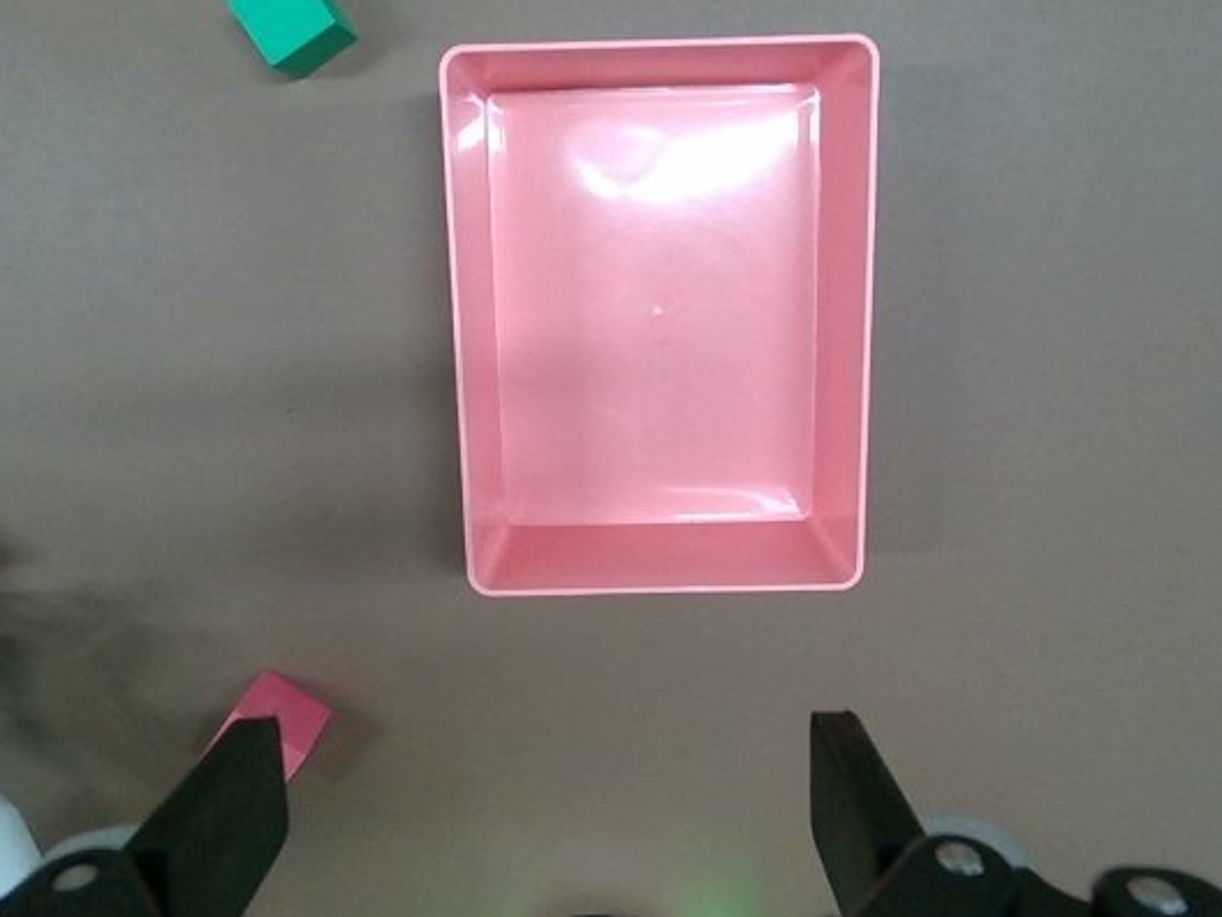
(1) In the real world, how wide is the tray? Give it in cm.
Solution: Somewhere near 24.5 centimeters.
